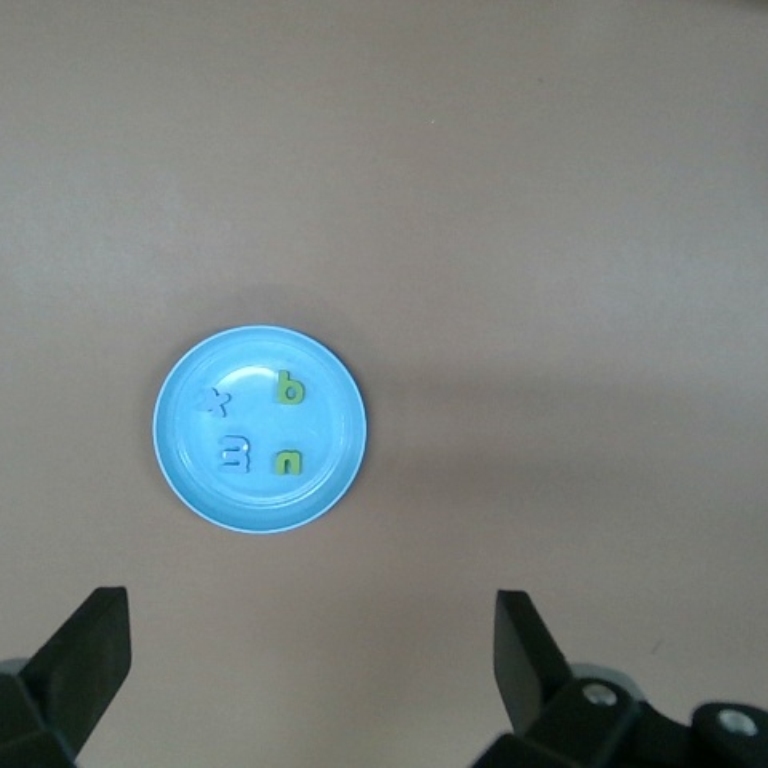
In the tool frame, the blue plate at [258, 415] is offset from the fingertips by 8.0 cm left, 0.0 cm up and 44.0 cm forward.
